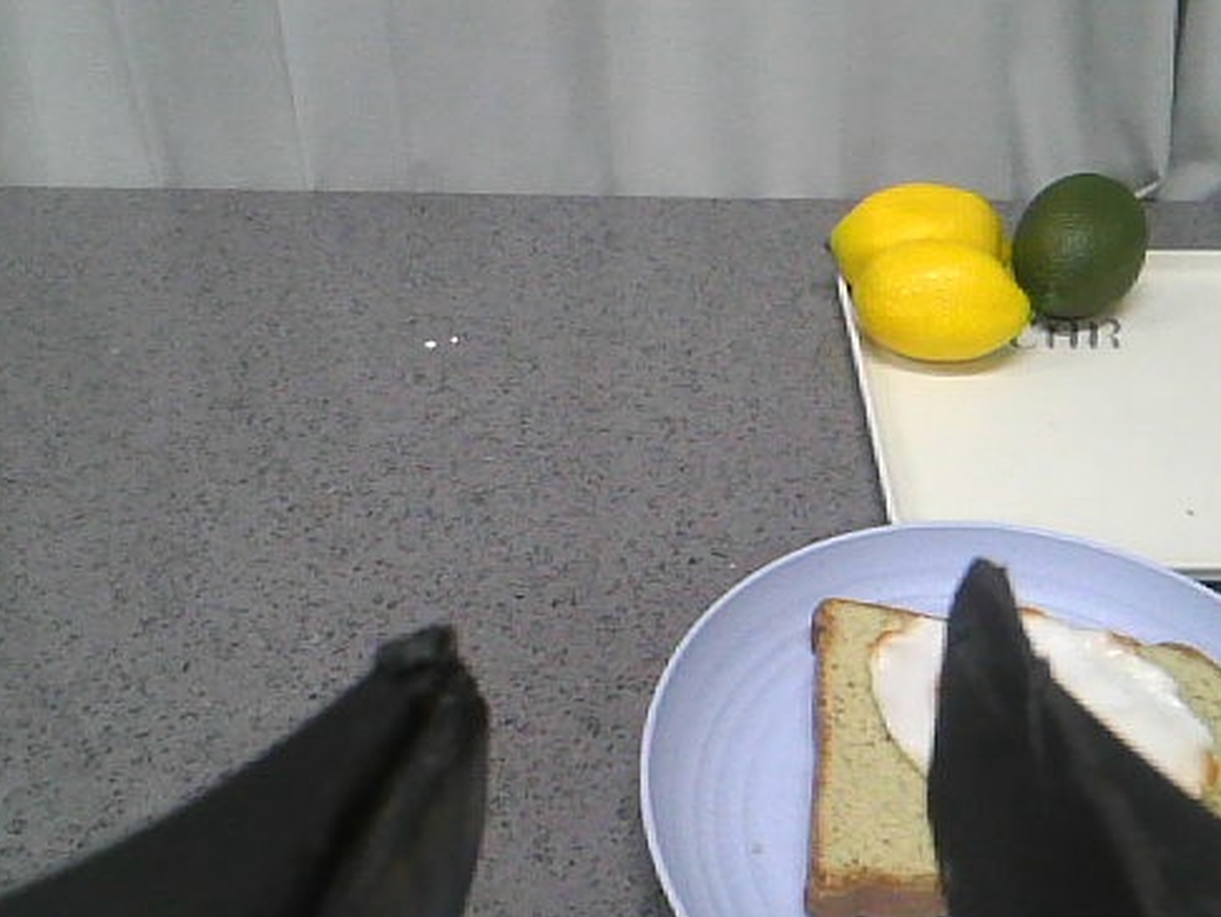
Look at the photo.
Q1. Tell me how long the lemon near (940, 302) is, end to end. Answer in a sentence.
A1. The span of the lemon near (940, 302) along its longest direction is 3.2 inches.

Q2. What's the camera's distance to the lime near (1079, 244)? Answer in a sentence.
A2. The lime near (1079, 244) is at a depth of 23.9 inches.

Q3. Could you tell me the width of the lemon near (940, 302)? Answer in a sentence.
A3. The real-world width of the lemon near (940, 302) is close to 2.2 inches.

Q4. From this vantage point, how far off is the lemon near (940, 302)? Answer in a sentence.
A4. The lemon near (940, 302) lies at roughly 22.5 inches from the camera.

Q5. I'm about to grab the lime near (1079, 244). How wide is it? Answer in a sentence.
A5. The width across the lime near (1079, 244) works out to 2.5 inches.

